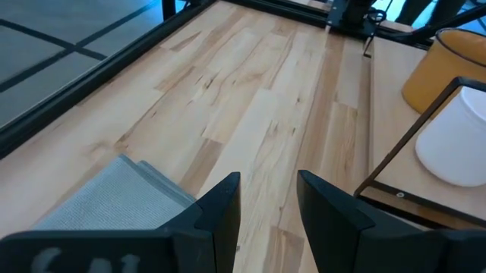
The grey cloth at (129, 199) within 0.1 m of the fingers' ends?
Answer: No
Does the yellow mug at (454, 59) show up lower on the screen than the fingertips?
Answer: No.
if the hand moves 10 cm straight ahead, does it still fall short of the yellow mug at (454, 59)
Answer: Yes
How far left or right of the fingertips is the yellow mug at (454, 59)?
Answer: Estimate: 25.7 cm to the right.
